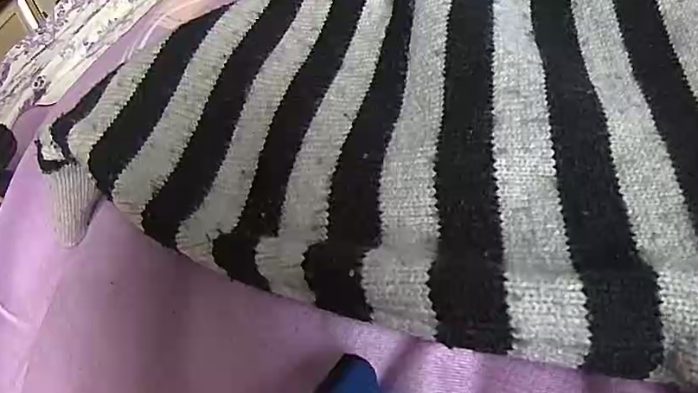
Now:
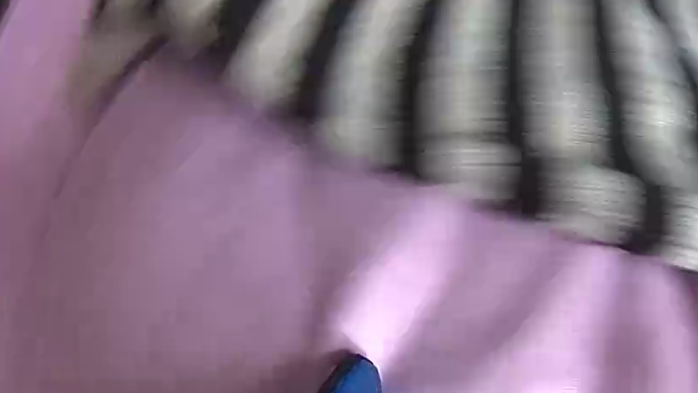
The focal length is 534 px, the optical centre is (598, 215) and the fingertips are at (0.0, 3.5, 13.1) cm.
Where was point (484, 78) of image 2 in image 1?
[348, 162]
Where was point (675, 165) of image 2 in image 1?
[543, 232]
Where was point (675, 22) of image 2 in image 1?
[577, 45]
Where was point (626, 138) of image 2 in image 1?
[490, 204]
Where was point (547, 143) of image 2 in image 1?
[398, 226]
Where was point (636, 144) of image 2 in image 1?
[498, 210]
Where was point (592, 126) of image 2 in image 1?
[448, 197]
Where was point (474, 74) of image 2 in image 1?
[338, 160]
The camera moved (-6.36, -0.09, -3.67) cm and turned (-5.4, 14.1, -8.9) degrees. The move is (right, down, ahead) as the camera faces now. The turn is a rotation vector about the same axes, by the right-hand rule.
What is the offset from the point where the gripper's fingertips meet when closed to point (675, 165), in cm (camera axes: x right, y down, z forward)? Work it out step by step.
Match in image 1: (543, 232)
Lens distortion: small
With the camera's turn undone = (543, 232) rotated by (5.4, -14.1, 8.9) degrees = (406, 161)
Parallax in x = 406 - 675 = -269 px
Pixels from centre = 406 - 598 = -192 px
Depth = (focal length * move right - pixels from centre * move ahead) / parallax = (534 * (-6.36) - (-192) * (-3.67)) / (-269) = (-3396.24 - 704.64) / (-269) = -4100.88 / (-269) = 15.2 cm
Right of the camera = (x - centre x) * depth / focal length = (675 - 598) * 15.2 / 534 = 2.2 cm
Down from the camera = (y - centre y) * depth / focal length = (165 - 215) * 15.2 / 534 = -1.4 cm
From the fingertips = (right, down, depth) - fingertips = (2.2, -1.4, 15.2) - (0.0, 3.5, 13.1) = (2.2, -4.9, 2.1) cm
Between the fingers? no
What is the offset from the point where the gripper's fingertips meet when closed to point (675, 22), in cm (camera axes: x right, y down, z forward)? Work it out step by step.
Match in image 1: (577, 45)
Lens distortion: small
With the camera's turn undone = (577, 45) rotated by (5.4, -14.1, 8.9) degrees = (472, -32)
Parallax in x = 472 - 675 = -203 px
Pixels from centre = 472 - 598 = -126 px
Depth = (focal length * move right - pixels from centre * move ahead) / parallax = (534 * (-6.36) - (-126) * (-3.67)) / (-203) = (-3396.24 - 462.42) / (-203) = -3858.66 / (-203) = 19.0 cm
Right of the camera ≈ 2.9 cm
Down from the camera ≈ -7.2 cm
From the fingertips = (right, down, depth) - fingertips = (2.9, -7.2, 19.0) - (0.0, 3.5, 13.1) = (2.9, -10.7, 5.9) cm
Between the fingers? no
